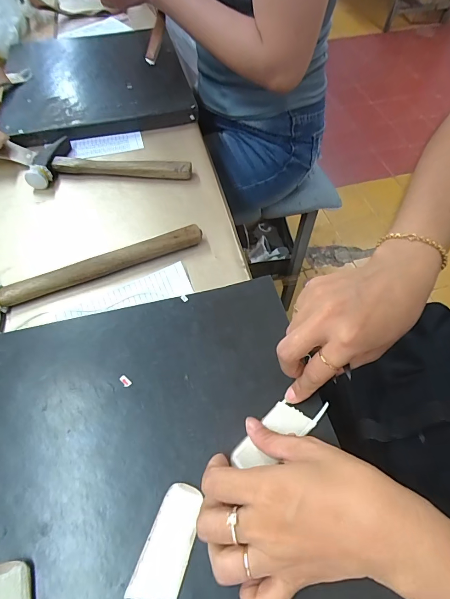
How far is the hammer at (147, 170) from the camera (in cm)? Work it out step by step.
Edges: (24, 174), (191, 163)
Real size parallel to the image plane ≈ 23.8 cm
Size in the image = √((191 − 24)² + (174 − 163)²) = 167 px
Focal length ≈ 340 px
Distance = focal length × real size / size in the image = 340 × 23.8 / 167 = 48.5 cm
